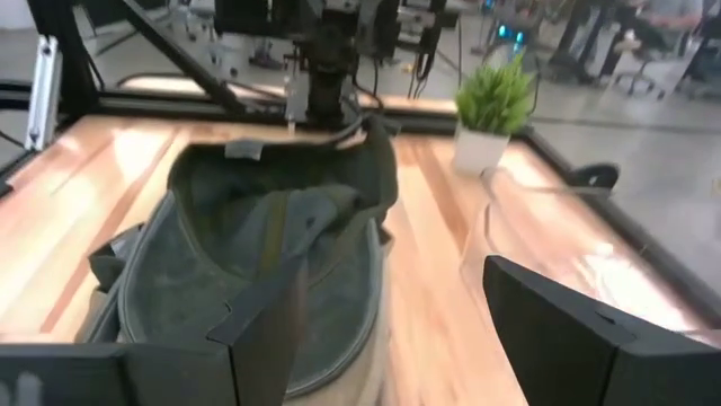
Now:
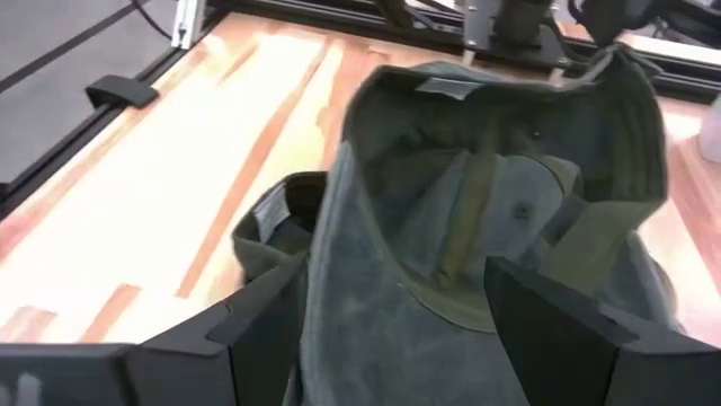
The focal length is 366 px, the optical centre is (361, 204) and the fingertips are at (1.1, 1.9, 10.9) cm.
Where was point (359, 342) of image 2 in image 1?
[169, 301]
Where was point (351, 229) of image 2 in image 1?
[169, 238]
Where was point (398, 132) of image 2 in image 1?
[226, 184]
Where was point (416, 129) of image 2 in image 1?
[241, 181]
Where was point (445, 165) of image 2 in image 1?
[258, 200]
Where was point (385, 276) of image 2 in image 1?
[199, 267]
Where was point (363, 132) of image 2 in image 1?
[193, 186]
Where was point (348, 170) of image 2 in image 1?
[168, 205]
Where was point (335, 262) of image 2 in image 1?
[150, 254]
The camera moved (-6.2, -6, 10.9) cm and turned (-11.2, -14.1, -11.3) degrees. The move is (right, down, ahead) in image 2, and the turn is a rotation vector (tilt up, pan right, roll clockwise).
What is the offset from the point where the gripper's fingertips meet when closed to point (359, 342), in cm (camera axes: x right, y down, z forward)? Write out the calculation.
In image 1: (169, 301)
Lens distortion: small
Without the rotation = (169, 301) rotated by (11.2, 14.1, 11.3) degrees = (269, 196)
Parallax in y = 196 − 342 = -146 px
Pixels from centre = 196 − 204 = -8 px
Depth = (focal length × move down − pixels from centre × move ahead) ÷ parallax = (366 × (-6) − (-8) × 10.9) ÷ (-146) = (-2196 − (-87.2)) ÷ (-146) = -2108.8 ÷ (-146) = 14.4 cm
Right of the camera = (x − centre x) × depth ÷ focal length = (359 − 361) × 14.4 ÷ 366 = -0.1 cm
Down from the camera = (y − centre y) × depth ÷ focal length = (342 − 204) × 14.4 ÷ 366 = 5.4 cm
Offset = (right, down, depth) − fingertips = (-0.1, 5.4, 14.4) − (1.1, 1.9, 10.9) = (-1.2, 3.5, 3.5) cm
Between the fingers? no
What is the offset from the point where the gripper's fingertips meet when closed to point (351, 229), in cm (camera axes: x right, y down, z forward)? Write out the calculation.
In image 1: (169, 238)
Lens distortion: small
Without the rotation = (169, 238) rotated by (11.2, 14.1, 11.3) degrees = (275, 140)
Parallax in y = 140 − 229 = -89 px
Pixels from centre = 140 − 204 = -64 px
Depth = (focal length × move down − pixels from centre × move ahead) ÷ parallax = (366 × (-6) − (-64) × 10.9) ÷ (-89) = (-2196 − (-697.6)) ÷ (-89) = -1498.4 ÷ (-89) = 16.8 cm
Right of the camera = (x − centre x) × depth ÷ focal length = (351 − 361) × 16.8 ÷ 366 = -0.5 cm
Down from the camera = (y − centre y) × depth ÷ focal length = (229 − 204) × 16.8 ÷ 366 = 1.1 cm
Offset = (right, down, depth) − fingertips = (-0.5, 1.1, 16.8) − (1.1, 1.9, 10.9) = (-1.6, -0.8, 5.9) cm
Between the fingers? no
